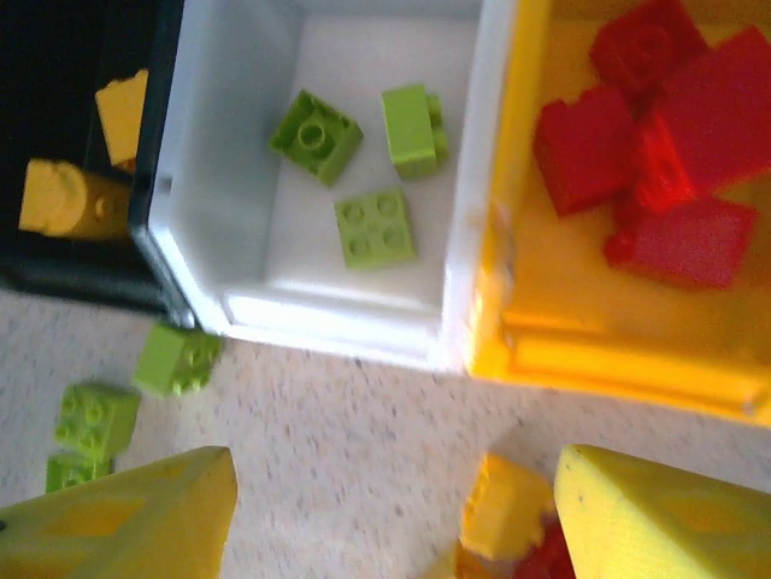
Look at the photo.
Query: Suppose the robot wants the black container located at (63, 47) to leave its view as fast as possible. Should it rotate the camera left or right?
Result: right
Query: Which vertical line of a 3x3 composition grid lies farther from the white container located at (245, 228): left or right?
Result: right
